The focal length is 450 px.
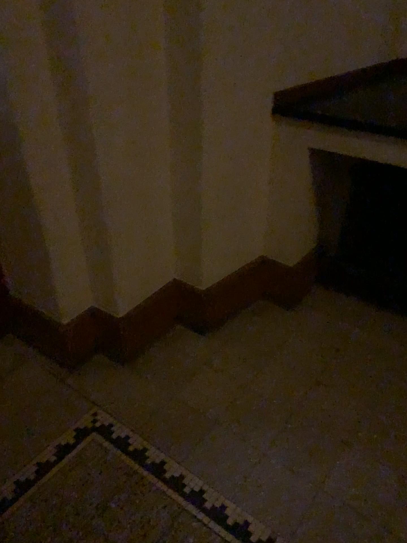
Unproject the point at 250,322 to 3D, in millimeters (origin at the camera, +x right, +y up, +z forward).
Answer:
(219, -261, 2061)

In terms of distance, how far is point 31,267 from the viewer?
172cm

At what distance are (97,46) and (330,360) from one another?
1433 mm

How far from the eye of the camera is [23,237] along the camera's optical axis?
171 centimetres

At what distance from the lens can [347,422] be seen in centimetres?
161

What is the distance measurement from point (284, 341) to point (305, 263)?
1.31 ft

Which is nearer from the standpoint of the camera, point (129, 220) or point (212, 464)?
point (212, 464)

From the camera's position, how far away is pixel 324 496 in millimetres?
1378

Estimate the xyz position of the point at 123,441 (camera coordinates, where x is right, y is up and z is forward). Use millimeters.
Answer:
(-274, -603, 1539)

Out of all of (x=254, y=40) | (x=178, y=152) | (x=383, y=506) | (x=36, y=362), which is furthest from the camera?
(x=36, y=362)

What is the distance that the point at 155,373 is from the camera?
70.9 inches

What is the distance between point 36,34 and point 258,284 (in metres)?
1.40

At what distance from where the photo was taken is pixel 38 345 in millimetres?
1916

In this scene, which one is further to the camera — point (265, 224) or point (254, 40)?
point (265, 224)

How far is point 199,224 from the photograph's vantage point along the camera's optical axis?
1.76m

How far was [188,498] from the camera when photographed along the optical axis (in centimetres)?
138

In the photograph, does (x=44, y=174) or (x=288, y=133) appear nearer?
(x=44, y=174)

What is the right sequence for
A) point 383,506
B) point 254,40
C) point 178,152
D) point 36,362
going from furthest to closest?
1. point 36,362
2. point 178,152
3. point 254,40
4. point 383,506

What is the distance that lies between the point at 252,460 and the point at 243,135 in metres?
1.15

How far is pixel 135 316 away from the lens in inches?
72.1

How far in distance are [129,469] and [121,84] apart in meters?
1.20

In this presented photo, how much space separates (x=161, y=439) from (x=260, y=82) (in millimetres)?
1320

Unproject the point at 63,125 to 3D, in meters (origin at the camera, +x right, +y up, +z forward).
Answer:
(-0.44, 0.45, 1.42)
